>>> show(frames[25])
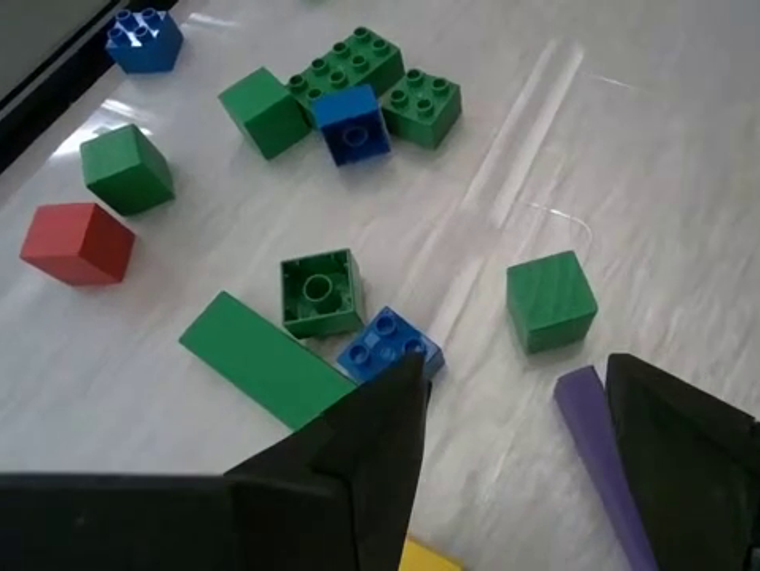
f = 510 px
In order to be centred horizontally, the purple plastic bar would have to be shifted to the left.
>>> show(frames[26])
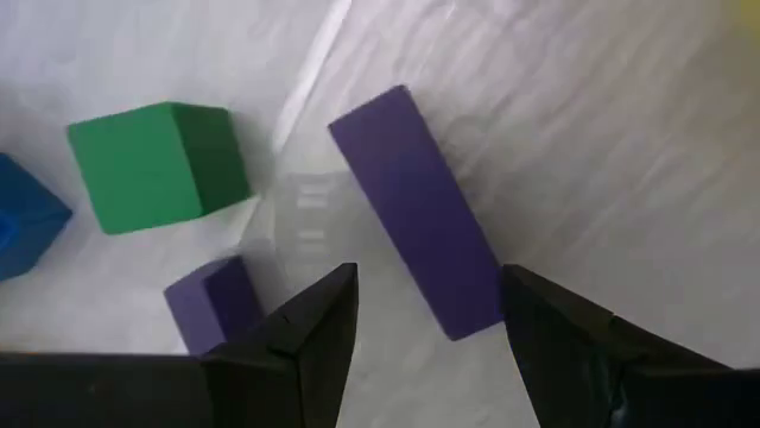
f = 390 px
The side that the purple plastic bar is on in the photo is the left.
